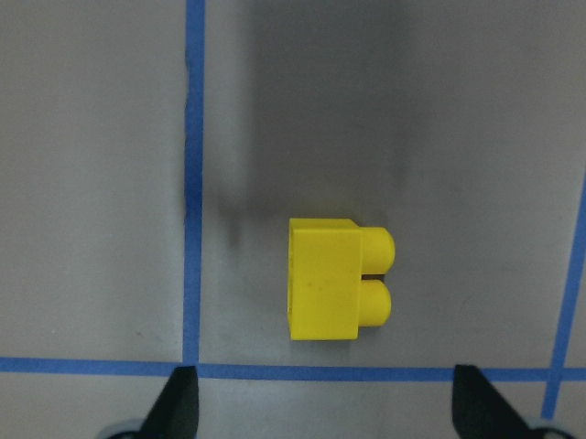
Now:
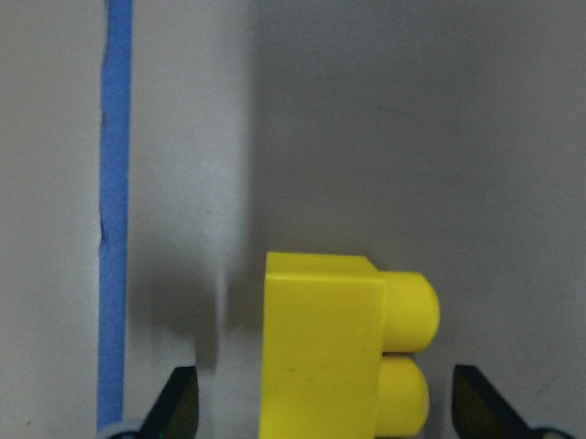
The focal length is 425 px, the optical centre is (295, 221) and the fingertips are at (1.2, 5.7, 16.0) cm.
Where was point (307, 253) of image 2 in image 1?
[314, 217]
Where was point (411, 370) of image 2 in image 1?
[380, 285]
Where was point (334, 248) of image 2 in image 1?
[331, 213]
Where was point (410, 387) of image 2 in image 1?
[380, 295]
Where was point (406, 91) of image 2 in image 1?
[370, 115]
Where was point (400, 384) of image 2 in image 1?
[374, 293]
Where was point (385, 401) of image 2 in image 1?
[364, 304]
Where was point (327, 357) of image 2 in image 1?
[330, 277]
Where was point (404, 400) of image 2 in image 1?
[376, 303]
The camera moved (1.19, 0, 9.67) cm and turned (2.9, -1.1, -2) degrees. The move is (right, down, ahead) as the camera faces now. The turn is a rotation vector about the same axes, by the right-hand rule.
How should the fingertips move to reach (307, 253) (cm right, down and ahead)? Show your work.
In image 1: (314, 217)
Lens distortion: small
Without the rotation = (314, 217) rotated by (-2.9, 1.1, 2) degrees = (322, 239)
Disparity in x = 322 - 307 = 15 px
Pixels from centre = 322 - 295 = 27 px
Depth = (focal length · move right - pixels from centre · move ahead) / disparity = (425 · 1.19 - 27 · 9.67) / 15 = (505.75 - 261.09) / 15 = 244.66 / 15 = 16.3 cm
Right of the camera = (x - centre x) · depth / focal length = (307 - 295) · 16.3 / 425 = 0.5 cm
Down from the camera = (y - centre y) · depth / focal length = (253 - 221) · 16.3 / 425 = 1.2 cm
Offset = (right, down, depth) - fingertips = (0.5, 1.2, 16.3) - (1.2, 5.7, 16.0) = (-0.7, -4.5, 0.3) cm
Would the fingertips close on that exact spot? no
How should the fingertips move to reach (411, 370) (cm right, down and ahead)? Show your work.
In image 1: (380, 285)
Lens distortion: small
Without the rotation = (380, 285) rotated by (-2.9, 1.1, 2) degrees = (387, 311)
Disparity in y = 311 - 370 = -59 px
Pixels from centre = 311 - 221 = 90 px
Depth = (focal length · move down - pixels from centre · move ahead) / disparity = (425 · 0 - 90 · 9.67) / (-59) = (0 - 870.3) / (-59) = -870.3 / (-59) = 14.8 cm
Right of the camera = (x - centre x) · depth / focal length = (411 - 295) · 14.8 / 425 = 4.0 cm
Down from the camera = (y - centre y) · depth / focal length = (370 - 221) · 14.8 / 425 = 5.2 cm
Offset = (right, down, depth) - fingertips = (4.0, 5.2, 14.8) - (1.2, 5.7, 16.0) = (2.8, -0.5, -1.2) cm
Would the fingertips close on that exact spot? maybe
